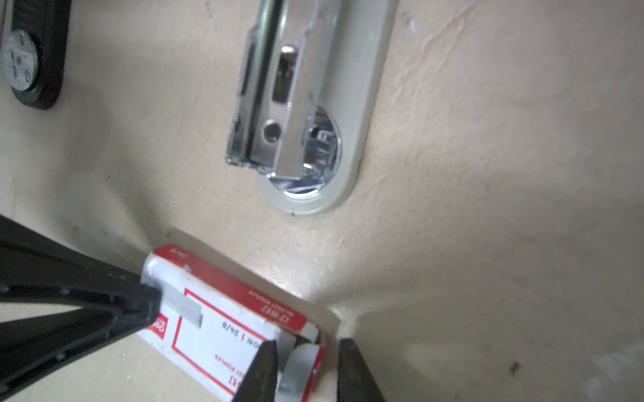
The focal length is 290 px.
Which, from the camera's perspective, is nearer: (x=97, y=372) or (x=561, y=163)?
(x=561, y=163)

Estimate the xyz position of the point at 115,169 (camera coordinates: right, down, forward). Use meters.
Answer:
(-0.101, -0.014, 0.135)

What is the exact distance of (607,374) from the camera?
0.08 metres

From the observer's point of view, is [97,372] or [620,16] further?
[97,372]

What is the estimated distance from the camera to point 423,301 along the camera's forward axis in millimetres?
93

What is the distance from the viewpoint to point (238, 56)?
0.11 m

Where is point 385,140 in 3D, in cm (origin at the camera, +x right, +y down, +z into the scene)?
(2.0, -1.8, 9.3)

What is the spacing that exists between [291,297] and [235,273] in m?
0.03

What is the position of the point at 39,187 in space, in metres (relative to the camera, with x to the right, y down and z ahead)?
(-0.163, -0.007, 0.157)

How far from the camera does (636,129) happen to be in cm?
7.4

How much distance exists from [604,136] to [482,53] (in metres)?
0.04

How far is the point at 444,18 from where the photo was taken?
0.279 ft

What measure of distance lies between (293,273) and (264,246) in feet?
0.05

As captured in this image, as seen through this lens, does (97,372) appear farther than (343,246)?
Yes

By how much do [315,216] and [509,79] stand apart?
0.07 metres

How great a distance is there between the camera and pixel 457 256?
8.9 centimetres

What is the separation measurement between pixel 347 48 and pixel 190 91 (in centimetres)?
6.9

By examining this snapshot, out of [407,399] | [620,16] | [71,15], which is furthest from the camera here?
[71,15]

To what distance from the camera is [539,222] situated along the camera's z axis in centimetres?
8.2

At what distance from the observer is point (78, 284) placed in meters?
0.09

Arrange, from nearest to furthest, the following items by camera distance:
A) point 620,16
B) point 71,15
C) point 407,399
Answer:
point 620,16 < point 407,399 < point 71,15

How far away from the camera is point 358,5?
90 millimetres
